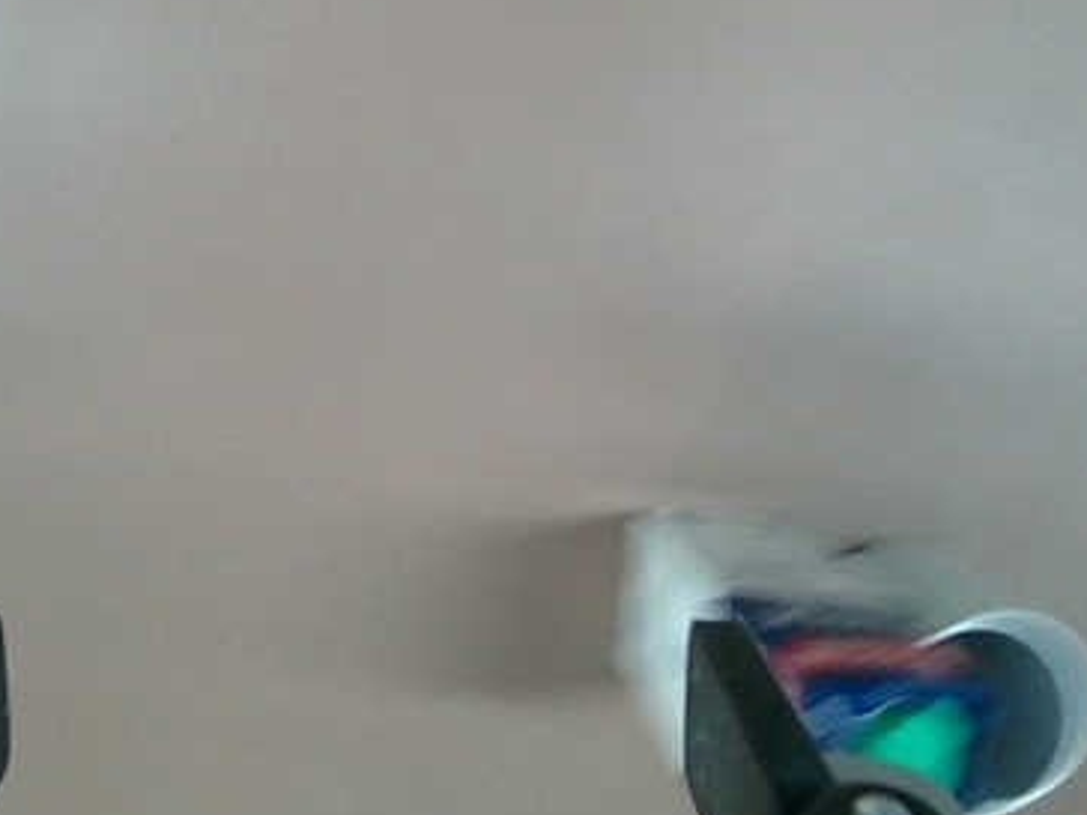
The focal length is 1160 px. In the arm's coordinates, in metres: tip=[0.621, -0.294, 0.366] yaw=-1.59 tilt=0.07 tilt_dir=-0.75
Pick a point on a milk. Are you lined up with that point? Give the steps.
Milk: at (813, 658)
Spot straight below the gripper: (362, 357)
Error right in the image ≈ 0.170 m
Error up in the image ≈ -0.108 m
Image right, in the arm's axes = (cos(yaw), sin(yaw)) = (cos(-1.59), sin(-1.59)) = (-0.019, -1.000)
Image up, in the arm's axes = (-sin(yaw), cos(yaw)) = (1.000, -0.019)
Move = error right × image right + error up × image up = 0.170 × (-0.019, -1.000) + (-0.108) × (1.000, -0.019) = (-0.111, -0.168) m
New position = tip + move = (0.621, -0.294) + (-0.111, -0.168) = (0.510, -0.462) m
Distance to move = √((-0.111)² + (-0.168)²) = 0.201 m
Lined up (within 0.02 m)? 0.201 ≥ 0.02, so no
